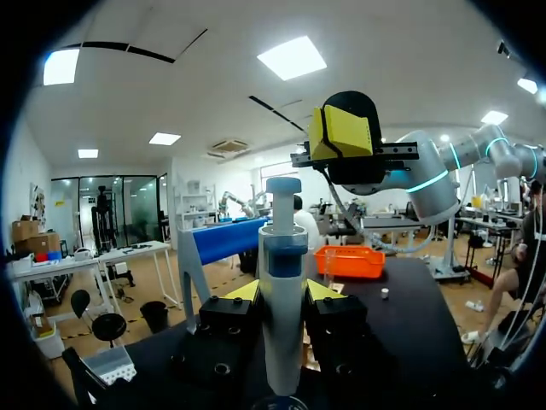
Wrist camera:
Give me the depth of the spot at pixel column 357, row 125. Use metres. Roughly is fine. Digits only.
0.1
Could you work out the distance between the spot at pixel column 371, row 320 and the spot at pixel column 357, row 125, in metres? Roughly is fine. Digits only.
0.5
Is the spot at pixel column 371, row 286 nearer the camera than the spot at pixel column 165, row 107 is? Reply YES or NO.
YES
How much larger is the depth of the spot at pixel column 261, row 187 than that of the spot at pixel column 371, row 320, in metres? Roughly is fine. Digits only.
6.1
